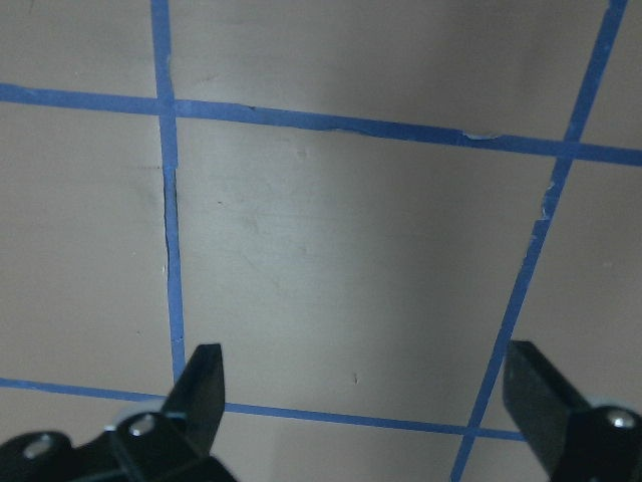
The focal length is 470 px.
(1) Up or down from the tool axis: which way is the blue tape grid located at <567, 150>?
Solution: Up
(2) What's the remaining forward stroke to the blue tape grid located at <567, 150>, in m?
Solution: Approx. 0.139 m
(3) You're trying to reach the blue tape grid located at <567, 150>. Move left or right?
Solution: Right
